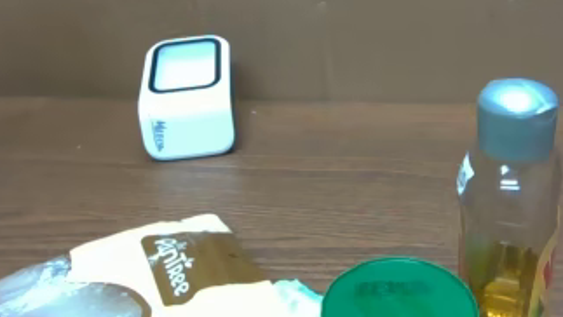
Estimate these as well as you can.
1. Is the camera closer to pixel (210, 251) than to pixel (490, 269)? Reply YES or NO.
NO
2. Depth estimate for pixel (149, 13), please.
about 670 mm
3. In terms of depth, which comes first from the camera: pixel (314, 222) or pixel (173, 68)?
pixel (314, 222)
